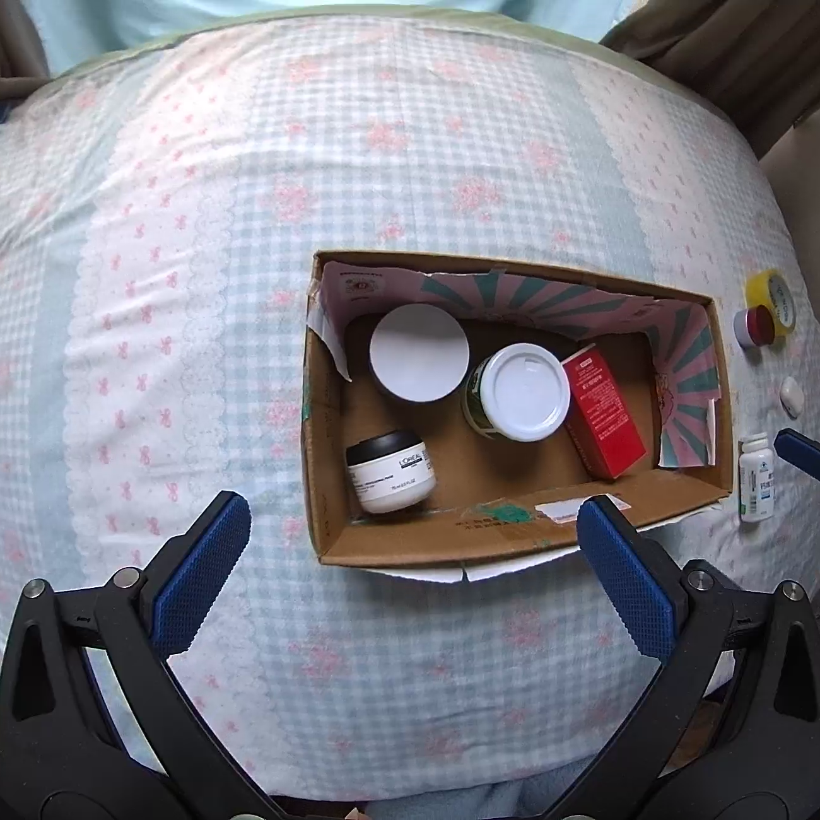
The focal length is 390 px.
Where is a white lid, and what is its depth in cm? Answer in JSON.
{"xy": [525, 385], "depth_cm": 26.5}
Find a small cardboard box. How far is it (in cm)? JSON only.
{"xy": [479, 513], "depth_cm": 26.2}
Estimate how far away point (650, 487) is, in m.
0.272
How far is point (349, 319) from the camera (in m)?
0.290
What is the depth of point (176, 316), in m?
0.283
